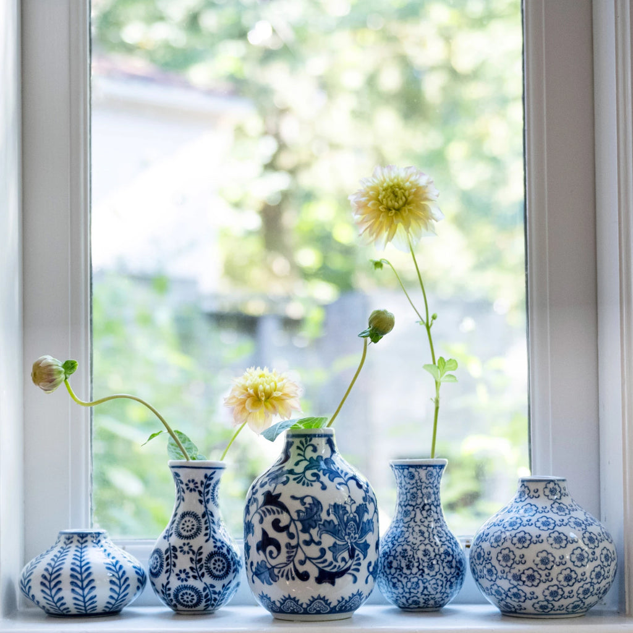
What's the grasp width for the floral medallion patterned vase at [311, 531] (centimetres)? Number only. 9.8
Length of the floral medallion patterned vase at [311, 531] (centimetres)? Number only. 13.8
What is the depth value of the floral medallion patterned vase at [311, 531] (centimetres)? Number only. 91.5
